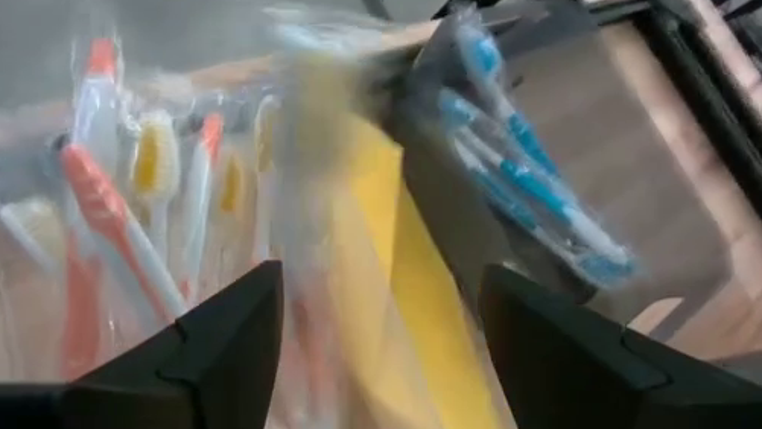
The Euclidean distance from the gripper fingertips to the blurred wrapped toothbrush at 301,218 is 90mm.
